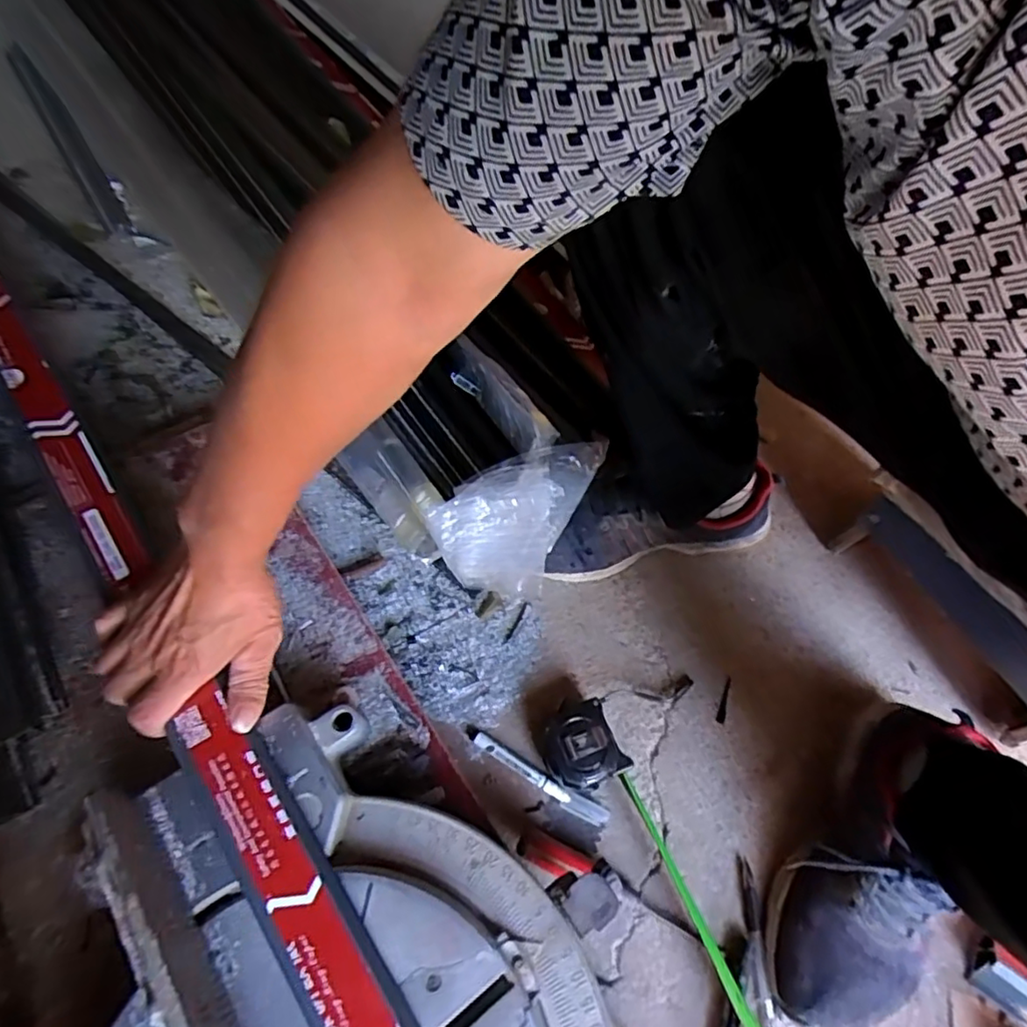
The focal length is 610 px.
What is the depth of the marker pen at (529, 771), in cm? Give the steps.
Opposite edges: (465, 733), (607, 822)
Real span across the view ≈ 15.3 cm
Apparent span = √((607 − 465)² + (822 − 733)²) = 168 px
Distance = focal length × real span ÷ apparent span = 610 × 15.3 ÷ 168 = 55.6 cm
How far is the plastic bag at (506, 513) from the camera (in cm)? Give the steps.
Opposite edges: (592, 442), (512, 602)
Real span across the view ≈ 17.6 cm
Apparent span = √((592 − 512)² + (602 − 442)²) = 179 px
Distance = focal length × real span ÷ apparent span = 610 × 17.6 ÷ 179 = 60.0 cm
